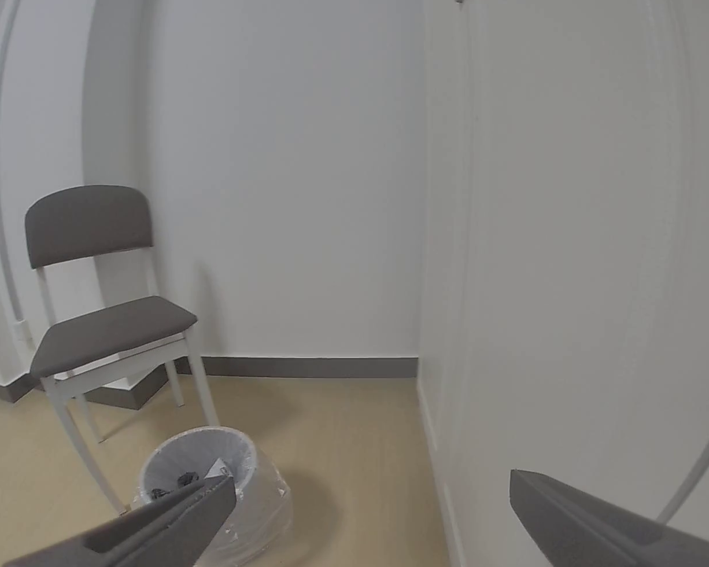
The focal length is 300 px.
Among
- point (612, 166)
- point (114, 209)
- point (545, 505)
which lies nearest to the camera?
point (545, 505)

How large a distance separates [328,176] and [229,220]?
0.387 meters

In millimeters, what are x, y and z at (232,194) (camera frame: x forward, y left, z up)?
(1027, 434, 325)

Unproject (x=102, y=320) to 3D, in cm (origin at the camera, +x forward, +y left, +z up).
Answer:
(64.2, 65.9, -7.3)

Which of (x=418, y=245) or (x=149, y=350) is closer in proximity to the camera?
(x=149, y=350)

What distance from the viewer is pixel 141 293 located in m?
1.045

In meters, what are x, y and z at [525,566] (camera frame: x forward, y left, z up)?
(0.180, -0.165, -0.265)

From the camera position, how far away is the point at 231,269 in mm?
1094

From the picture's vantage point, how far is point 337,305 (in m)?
1.108

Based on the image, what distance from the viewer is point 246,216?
1.045 meters

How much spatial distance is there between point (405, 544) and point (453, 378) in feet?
1.275

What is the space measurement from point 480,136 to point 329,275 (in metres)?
0.772

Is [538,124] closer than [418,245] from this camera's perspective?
Yes

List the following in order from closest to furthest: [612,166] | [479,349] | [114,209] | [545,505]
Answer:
[545,505], [612,166], [479,349], [114,209]

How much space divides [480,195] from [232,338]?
1.081 metres

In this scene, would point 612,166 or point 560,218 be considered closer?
point 612,166

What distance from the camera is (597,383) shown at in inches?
6.06

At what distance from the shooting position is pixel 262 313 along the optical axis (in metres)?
1.131

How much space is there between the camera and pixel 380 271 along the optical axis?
1.070 m

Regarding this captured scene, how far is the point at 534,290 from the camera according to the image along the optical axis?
25.0 centimetres

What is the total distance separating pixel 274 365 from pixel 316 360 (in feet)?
0.596

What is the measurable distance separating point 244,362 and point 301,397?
12.01 inches

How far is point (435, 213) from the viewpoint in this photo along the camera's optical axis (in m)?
0.670
